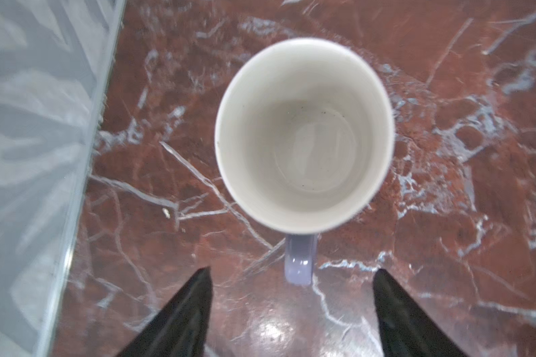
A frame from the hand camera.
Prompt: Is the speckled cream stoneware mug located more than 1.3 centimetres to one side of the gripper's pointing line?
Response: yep

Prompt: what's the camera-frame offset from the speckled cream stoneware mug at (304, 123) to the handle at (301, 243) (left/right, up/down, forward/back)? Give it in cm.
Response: left by 0.4 centimetres / down by 6.8 centimetres / back by 7.9 centimetres

